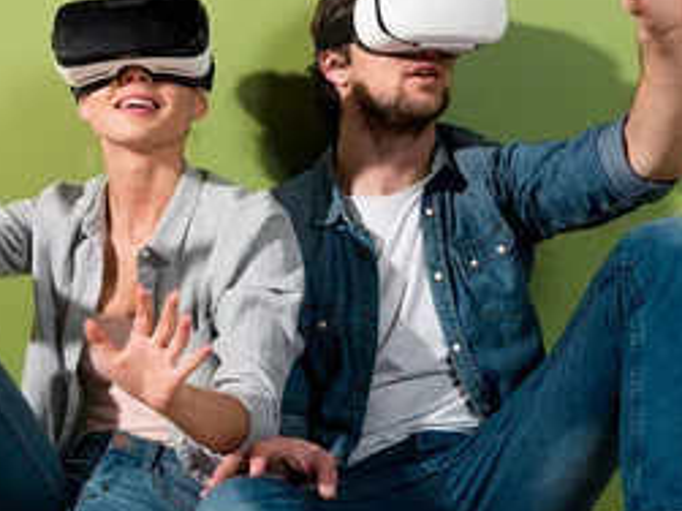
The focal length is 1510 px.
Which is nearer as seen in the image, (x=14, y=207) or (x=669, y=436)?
(x=669, y=436)

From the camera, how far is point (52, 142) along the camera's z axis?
2324mm

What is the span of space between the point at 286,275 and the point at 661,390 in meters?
0.47

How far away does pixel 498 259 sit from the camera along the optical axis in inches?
81.0

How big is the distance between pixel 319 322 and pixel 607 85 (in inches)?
27.3

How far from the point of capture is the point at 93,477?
1861 mm

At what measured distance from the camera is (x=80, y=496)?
73.6 inches

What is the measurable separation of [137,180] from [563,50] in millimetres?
821

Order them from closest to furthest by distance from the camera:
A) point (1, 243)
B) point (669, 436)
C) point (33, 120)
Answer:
point (669, 436)
point (1, 243)
point (33, 120)

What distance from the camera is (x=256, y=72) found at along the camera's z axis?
2.35 metres

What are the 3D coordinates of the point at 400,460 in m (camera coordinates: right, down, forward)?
(0.08, 0.26, 1.94)

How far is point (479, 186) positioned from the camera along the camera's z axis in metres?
2.09

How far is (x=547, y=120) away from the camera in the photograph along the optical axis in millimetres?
2430

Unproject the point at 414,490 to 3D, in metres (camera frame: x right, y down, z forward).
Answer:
(0.09, 0.29, 1.89)

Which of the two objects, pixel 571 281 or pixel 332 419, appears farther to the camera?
pixel 571 281

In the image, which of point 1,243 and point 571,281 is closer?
point 1,243

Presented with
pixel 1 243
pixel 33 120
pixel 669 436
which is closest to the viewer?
pixel 669 436

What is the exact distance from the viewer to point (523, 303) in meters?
2.06

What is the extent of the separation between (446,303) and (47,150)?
70 cm

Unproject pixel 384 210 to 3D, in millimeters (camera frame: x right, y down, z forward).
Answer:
(59, -62, 2111)

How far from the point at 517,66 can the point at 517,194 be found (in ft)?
1.33

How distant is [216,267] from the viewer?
1858 mm
